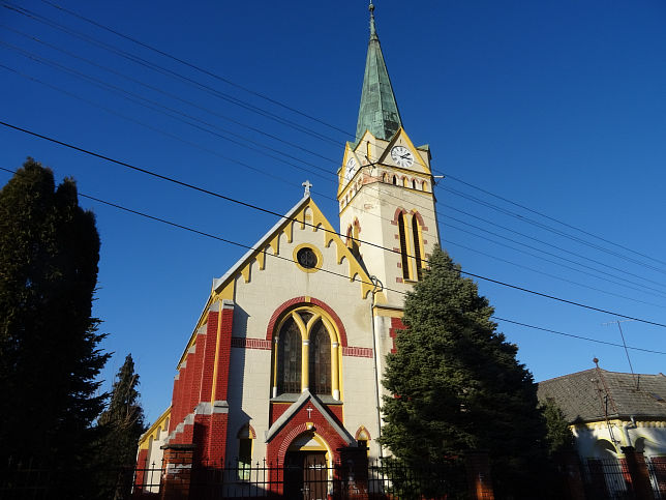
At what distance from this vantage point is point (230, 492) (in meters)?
16.4

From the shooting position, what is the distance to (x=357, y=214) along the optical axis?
87.9ft

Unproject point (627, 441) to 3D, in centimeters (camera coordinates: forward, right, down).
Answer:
(2745, 1710, 1112)

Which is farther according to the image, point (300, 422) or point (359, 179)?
point (359, 179)

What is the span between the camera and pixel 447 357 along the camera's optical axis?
60.1 ft

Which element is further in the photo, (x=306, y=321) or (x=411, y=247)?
(x=411, y=247)

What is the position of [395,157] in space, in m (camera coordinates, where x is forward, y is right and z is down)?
(27.27, 3.61, -5.31)

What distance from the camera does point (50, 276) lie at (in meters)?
12.8

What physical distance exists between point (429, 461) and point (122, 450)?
1076 inches

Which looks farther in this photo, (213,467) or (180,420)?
(180,420)

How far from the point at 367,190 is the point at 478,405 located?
13091 millimetres

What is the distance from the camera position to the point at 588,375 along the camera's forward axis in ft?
110

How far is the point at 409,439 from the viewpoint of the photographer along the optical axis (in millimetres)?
17484

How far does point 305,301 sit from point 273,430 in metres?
5.53

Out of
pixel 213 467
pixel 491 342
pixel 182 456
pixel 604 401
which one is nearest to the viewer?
pixel 182 456

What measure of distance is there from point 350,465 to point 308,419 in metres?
5.28

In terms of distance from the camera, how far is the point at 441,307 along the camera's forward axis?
1962 centimetres

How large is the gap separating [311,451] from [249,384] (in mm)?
3492

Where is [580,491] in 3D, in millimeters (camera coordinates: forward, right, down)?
(16719, 8768, 8530)

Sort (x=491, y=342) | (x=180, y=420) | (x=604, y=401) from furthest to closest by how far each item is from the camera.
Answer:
(x=604, y=401)
(x=180, y=420)
(x=491, y=342)

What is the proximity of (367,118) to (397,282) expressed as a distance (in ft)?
39.3

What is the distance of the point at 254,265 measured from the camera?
20.6 meters

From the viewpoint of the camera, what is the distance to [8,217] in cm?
1257
